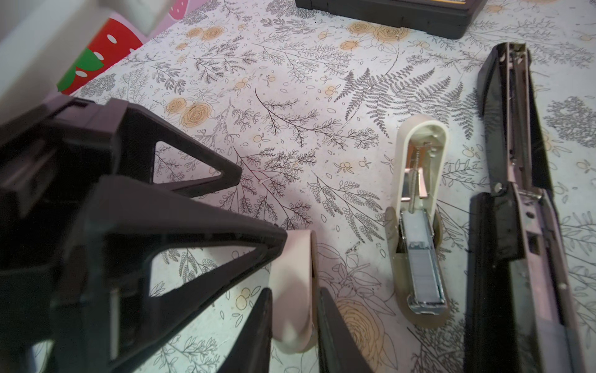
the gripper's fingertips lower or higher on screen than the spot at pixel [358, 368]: higher
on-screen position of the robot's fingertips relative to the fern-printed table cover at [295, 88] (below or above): below
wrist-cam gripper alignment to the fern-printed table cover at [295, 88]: 4 millimetres to the right, then 67 millimetres up
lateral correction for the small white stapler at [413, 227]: 76 millimetres to the right
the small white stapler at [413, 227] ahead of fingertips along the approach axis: 43 millimetres
